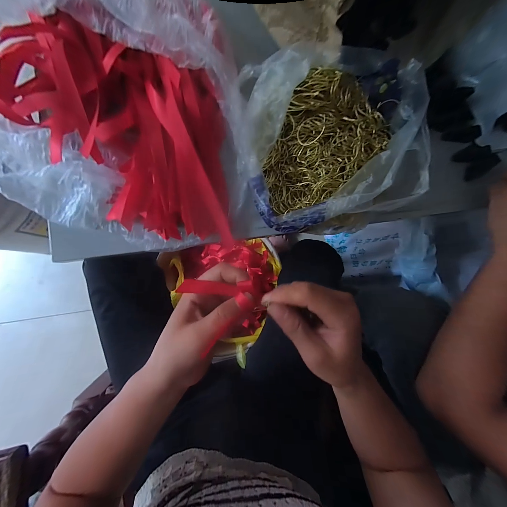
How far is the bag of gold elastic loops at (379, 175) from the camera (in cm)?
26.3
